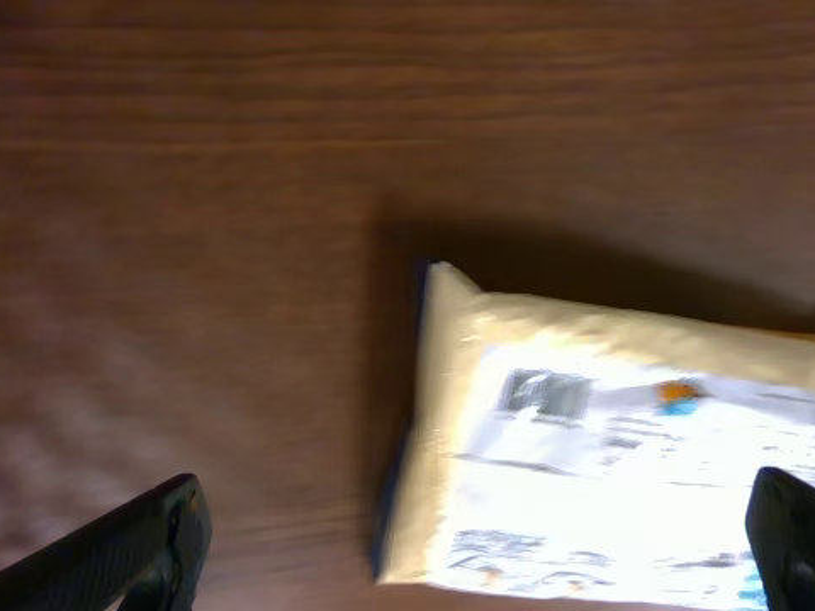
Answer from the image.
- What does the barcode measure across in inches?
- 0.6 inches or so.
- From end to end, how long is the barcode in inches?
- I'd put the barcode at 1.0 inches.
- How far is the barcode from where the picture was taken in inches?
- It's 6.8 inches away.
